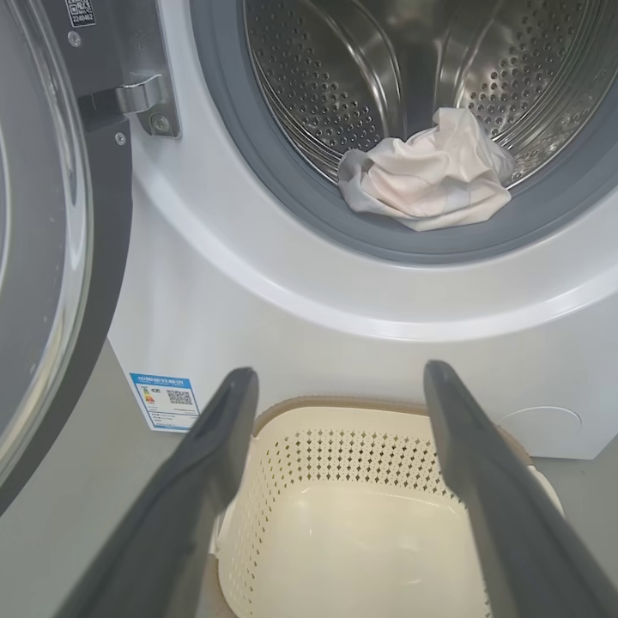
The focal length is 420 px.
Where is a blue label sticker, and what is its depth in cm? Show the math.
Pixel: (167, 397)
Endpoints: (140, 402), (195, 402)
Span in the image = 195 - 140 = 55 px
True span ≈ 6.2 cm
Distance = focal length × true span / span in the image = 420 × 6.2 / 55 = 47.3 cm
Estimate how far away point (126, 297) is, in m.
0.35
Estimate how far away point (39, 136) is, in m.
0.15
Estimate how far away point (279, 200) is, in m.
0.32
